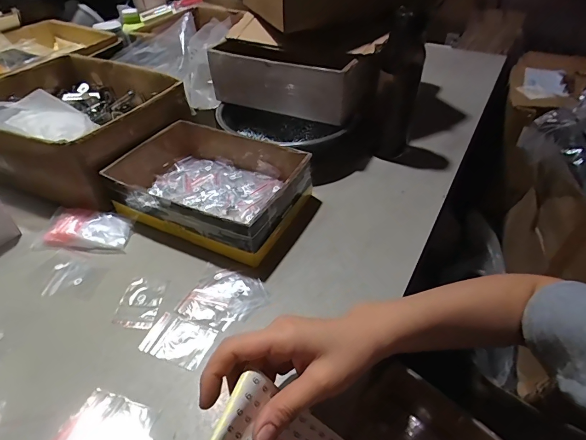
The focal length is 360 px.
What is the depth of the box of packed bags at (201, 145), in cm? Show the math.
Edges: (101, 170), (281, 218)
Real size ≈ 27.4 cm
Size in the image = √((281 − 101)² + (218 − 170)²) = 186 px
Distance = focal length × real size ÷ size in the image = 360 × 27.4 ÷ 186 = 53.0 cm
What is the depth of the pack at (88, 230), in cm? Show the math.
Edges: (47, 229), (131, 235)
Real size ≈ 11.7 cm
Size in the image = √((131 − 47)² + (235 − 229)²) = 84 px
Distance = focal length × real size ÷ size in the image = 360 × 11.7 ÷ 84 = 50.1 cm
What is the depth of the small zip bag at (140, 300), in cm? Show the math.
Edges: (145, 277), (126, 328)
Real size ≈ 6.4 cm
Size in the image = √((145 − 126)² + (328 − 277)²) = 54 px
Distance = focal length × real size ÷ size in the image = 360 × 6.4 ÷ 54 = 42.7 cm
